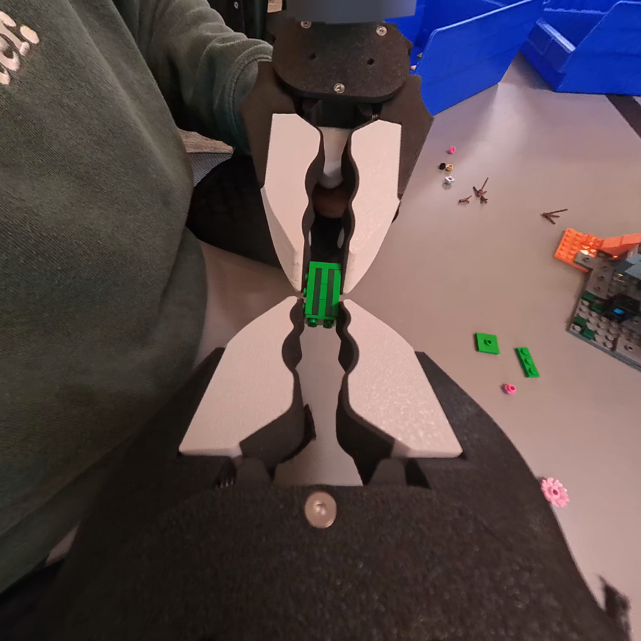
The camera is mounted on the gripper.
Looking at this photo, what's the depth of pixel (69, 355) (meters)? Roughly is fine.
0.12
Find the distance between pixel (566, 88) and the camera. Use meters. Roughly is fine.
0.44
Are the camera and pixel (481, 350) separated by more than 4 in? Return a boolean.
true
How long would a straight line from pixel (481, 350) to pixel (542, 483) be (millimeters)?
91
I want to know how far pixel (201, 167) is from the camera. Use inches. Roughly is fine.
12
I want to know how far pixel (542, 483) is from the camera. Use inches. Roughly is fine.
7
